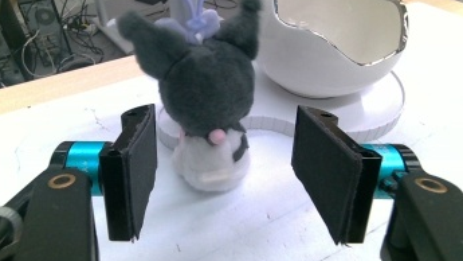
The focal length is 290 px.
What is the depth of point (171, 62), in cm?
16.4
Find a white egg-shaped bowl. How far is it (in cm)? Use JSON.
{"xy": [334, 23], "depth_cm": 30.0}
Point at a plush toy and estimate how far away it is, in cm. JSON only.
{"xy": [200, 67], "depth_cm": 16.2}
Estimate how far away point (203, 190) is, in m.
0.22
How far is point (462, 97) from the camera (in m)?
0.29
